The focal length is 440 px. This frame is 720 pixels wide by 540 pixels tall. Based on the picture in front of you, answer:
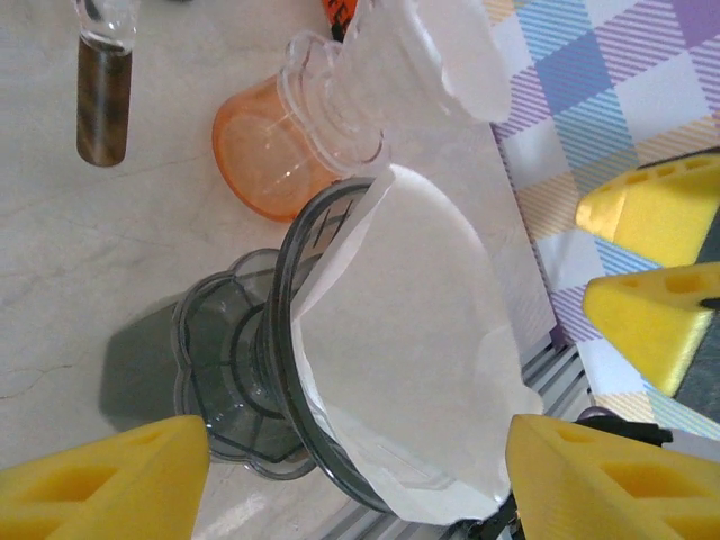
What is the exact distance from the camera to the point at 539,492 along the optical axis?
0.078 meters

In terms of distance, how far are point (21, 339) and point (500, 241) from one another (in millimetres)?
545

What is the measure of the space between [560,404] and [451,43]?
22.12 inches

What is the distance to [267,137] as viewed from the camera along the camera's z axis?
344mm

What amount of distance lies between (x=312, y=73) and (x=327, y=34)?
0.749 feet

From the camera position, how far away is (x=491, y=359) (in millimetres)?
156

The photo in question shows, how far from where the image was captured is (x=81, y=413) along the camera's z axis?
0.217 meters

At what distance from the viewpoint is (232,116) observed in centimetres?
31.3

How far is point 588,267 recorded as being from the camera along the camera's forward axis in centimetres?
67.7

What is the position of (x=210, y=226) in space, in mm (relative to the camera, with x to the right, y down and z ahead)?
(-96, -30, 296)

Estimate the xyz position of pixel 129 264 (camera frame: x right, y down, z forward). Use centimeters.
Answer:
(-12.8, -0.4, 25.2)

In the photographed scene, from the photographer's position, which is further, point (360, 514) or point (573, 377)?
point (573, 377)

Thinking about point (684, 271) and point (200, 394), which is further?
point (200, 394)

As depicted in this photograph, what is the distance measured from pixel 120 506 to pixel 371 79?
210mm

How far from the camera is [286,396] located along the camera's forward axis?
10.7cm

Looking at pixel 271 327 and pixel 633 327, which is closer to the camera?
pixel 271 327

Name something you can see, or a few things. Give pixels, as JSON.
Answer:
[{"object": "filter", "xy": [415, 336]}]

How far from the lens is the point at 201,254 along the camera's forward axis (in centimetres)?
28.6
